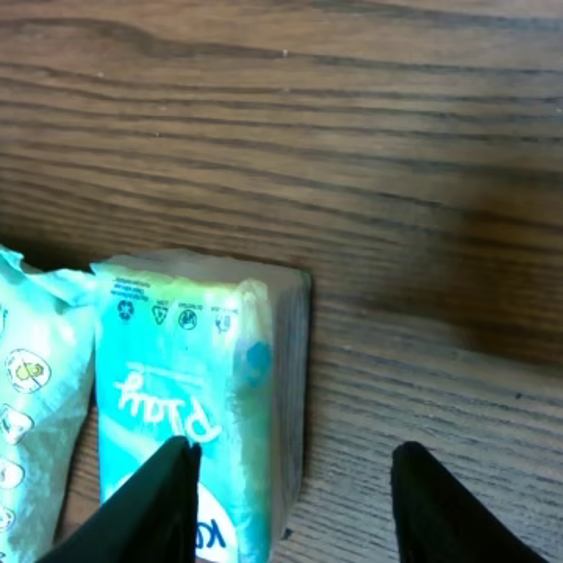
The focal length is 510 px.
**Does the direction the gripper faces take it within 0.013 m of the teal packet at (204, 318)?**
No

